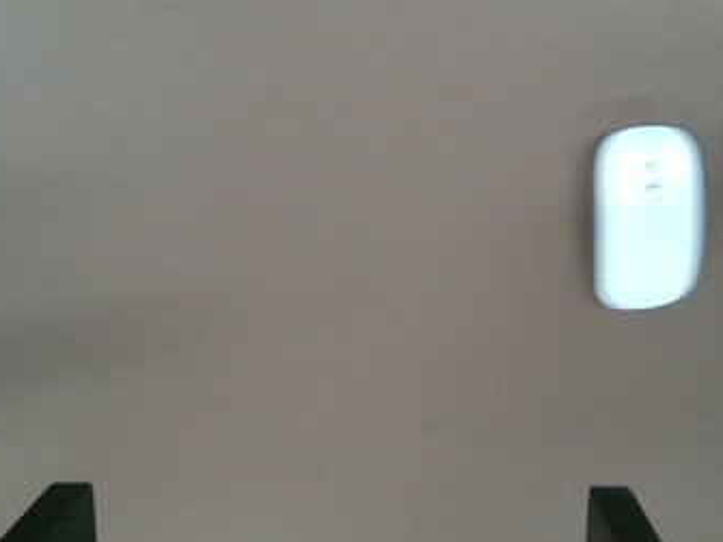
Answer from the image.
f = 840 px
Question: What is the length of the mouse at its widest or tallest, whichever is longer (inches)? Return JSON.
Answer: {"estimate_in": 4}

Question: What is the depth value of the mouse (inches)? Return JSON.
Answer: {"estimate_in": 19}

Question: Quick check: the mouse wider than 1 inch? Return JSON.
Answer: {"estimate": true}

